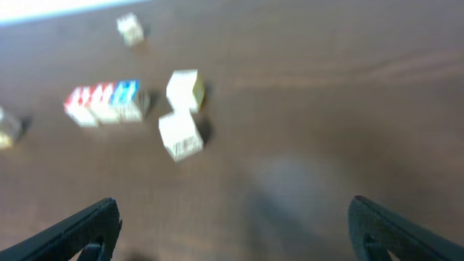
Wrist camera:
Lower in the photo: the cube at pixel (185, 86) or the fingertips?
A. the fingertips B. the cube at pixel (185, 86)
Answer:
A
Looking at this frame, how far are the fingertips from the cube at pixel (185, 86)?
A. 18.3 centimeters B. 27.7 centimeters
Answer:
A
